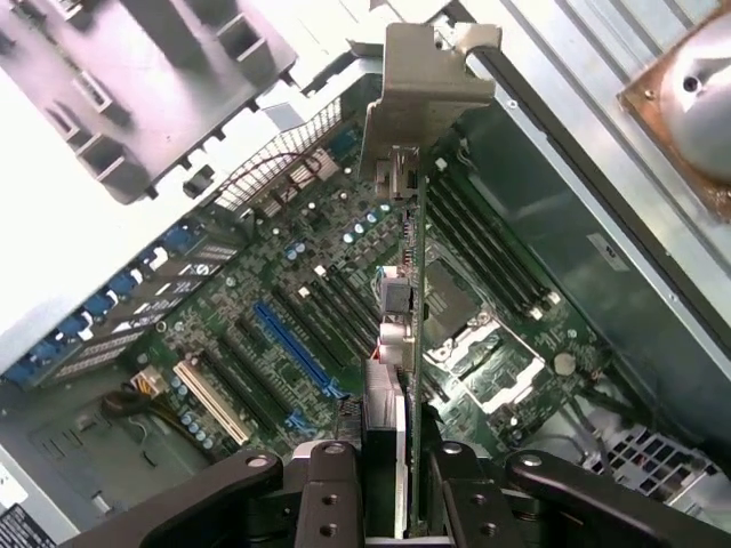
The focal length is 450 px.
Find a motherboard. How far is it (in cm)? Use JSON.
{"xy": [257, 359], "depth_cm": 38.5}
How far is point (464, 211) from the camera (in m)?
0.384
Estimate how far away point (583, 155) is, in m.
0.240
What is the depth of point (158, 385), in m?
0.370
